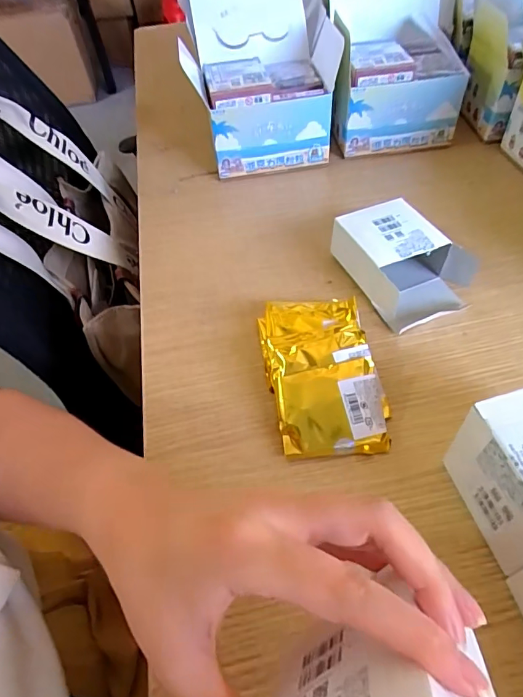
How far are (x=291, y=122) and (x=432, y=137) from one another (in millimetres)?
182

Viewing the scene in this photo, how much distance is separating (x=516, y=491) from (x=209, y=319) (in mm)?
269

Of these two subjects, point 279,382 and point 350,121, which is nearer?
point 279,382

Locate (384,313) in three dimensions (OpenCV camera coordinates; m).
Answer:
(0.108, -0.031, 0.401)

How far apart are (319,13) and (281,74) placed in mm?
124

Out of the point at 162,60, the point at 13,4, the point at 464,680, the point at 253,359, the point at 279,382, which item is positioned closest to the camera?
the point at 464,680

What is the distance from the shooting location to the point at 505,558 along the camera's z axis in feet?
0.872

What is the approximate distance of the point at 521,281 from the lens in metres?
0.417

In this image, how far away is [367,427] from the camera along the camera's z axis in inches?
12.72

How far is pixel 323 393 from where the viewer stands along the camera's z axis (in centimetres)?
32.9

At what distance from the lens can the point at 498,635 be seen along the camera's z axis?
0.259 metres

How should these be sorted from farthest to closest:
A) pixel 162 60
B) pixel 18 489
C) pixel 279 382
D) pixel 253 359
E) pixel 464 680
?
1. pixel 162 60
2. pixel 253 359
3. pixel 279 382
4. pixel 18 489
5. pixel 464 680

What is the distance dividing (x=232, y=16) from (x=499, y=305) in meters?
0.533

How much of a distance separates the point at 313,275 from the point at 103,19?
2596 mm

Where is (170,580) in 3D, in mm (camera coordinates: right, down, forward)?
(-35, 88, 179)

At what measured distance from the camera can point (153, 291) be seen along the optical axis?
439 mm

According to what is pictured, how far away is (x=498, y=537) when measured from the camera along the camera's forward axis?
265 millimetres

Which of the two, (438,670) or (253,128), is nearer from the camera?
(438,670)

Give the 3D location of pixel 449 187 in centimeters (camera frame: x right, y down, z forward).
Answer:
(22.1, -19.0, 52.4)

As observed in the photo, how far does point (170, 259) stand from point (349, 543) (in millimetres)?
361

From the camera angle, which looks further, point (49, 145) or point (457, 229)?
point (49, 145)

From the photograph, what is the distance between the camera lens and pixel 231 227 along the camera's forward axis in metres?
0.500

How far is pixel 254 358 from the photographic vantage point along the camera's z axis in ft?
1.260
